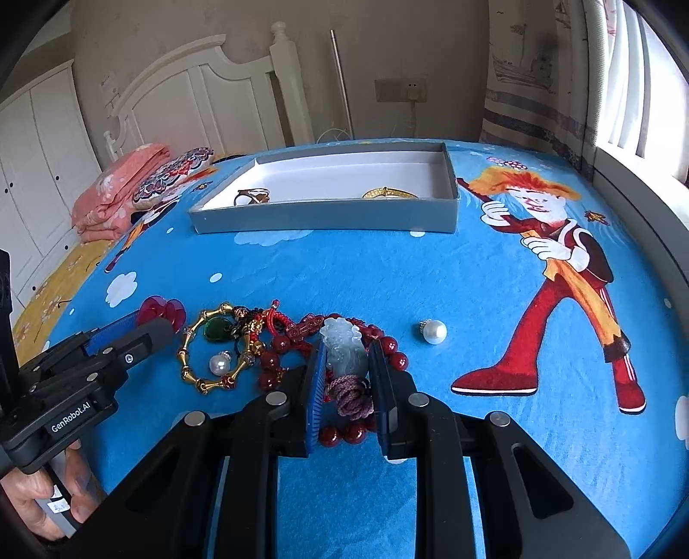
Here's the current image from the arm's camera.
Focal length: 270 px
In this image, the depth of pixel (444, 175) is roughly 11.0 in.
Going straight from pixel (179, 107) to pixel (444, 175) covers 51.7 in.
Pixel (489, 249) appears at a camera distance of 7.6 in.
